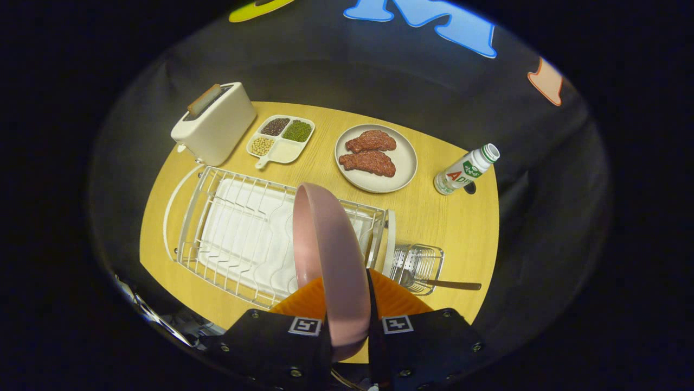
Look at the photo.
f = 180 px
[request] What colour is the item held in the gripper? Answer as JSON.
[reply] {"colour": "pink"}
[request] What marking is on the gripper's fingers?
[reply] Each finger has a square black-and-white fiducial marker on it.
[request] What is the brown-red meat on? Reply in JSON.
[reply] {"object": "meat", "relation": "on", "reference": "round plate"}
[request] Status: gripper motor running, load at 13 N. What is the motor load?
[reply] The gripper motor load is 13 N.
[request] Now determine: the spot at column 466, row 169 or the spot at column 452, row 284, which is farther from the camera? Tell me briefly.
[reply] The spot at column 466, row 169 is further.
